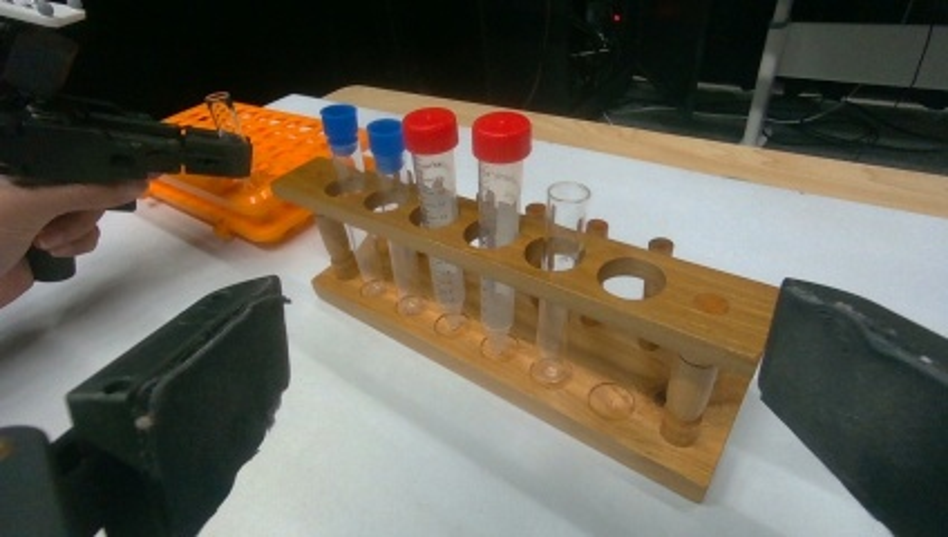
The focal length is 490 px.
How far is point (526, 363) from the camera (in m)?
0.233
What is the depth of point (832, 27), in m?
1.303
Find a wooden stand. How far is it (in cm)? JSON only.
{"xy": [649, 397], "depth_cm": 21.1}
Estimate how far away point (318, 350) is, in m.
0.278
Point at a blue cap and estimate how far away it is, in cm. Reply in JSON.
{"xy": [385, 139], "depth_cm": 20.2}
